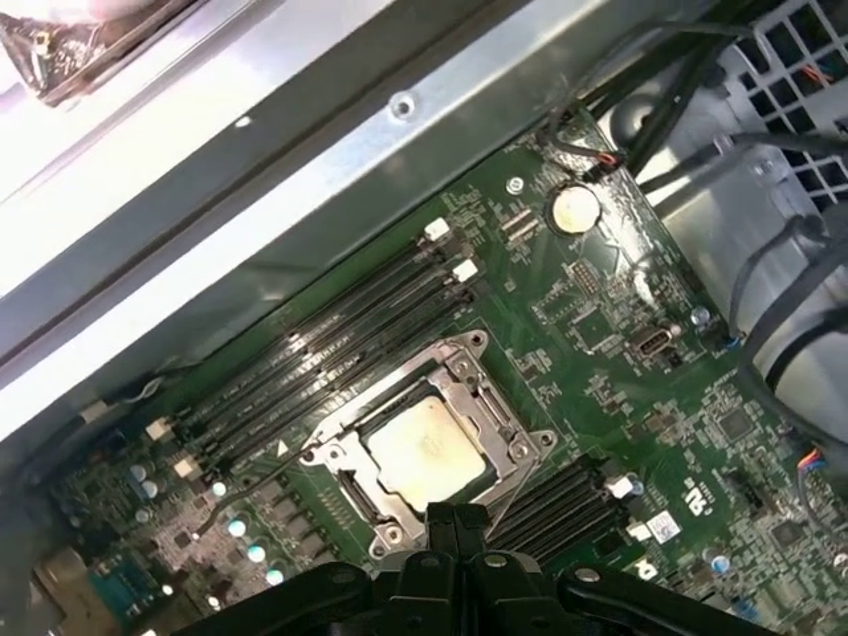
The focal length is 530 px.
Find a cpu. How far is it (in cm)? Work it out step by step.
Location: (424, 452)
Edges: (394, 417), (450, 496)
Apparent size = sqrt((450 - 394)**2 + (496 - 417)**2) = 97 px
True size ~ 4.5 cm
Depth = focal length * true size / apparent size = 530 * 4.5 / 97 = 24.6 cm
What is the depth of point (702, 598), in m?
0.25
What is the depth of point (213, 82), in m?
0.26
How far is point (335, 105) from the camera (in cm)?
8.4
